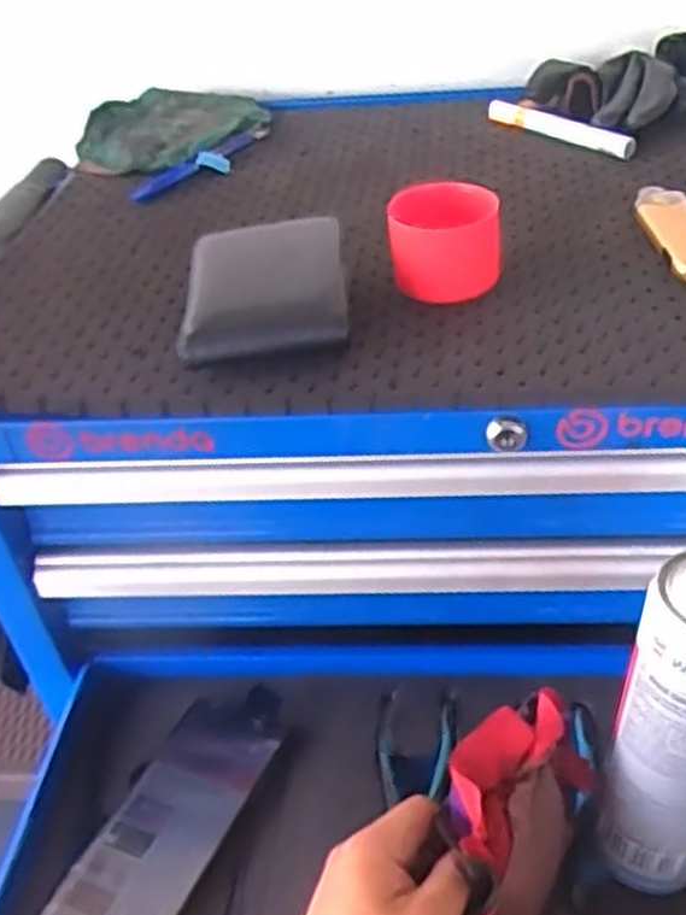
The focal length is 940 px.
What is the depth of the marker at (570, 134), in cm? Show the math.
Opposite edges: (487, 108), (634, 150)
Physical size across the view ≈ 12.0 cm
Size in the image = √((634 − 487)² + (150 − 108)²) = 153 px
Depth = focal length × physical size / size in the image = 940 × 12.0 / 153 = 73.7 cm
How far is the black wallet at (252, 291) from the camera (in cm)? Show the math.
Opposite edges: (187, 291), (347, 290)
Physical size across the view ≈ 9.2 cm
Size in the image = √((347 − 187)² + (291 − 290)²) = 160 px
Depth = focal length × physical size / size in the image = 940 × 9.2 / 160 = 54.0 cm
